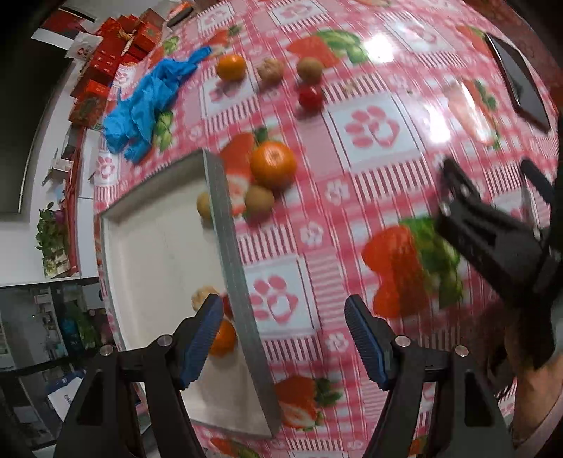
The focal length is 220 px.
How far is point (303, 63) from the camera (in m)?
0.153
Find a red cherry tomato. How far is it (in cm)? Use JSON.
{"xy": [310, 97], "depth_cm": 15.7}
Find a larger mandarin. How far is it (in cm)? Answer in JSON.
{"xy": [273, 164], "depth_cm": 15.5}
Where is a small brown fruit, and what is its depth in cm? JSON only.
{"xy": [203, 204], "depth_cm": 17.9}
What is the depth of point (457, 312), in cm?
13.3
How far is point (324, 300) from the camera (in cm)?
17.1
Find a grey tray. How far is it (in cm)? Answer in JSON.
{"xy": [225, 226], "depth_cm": 17.9}
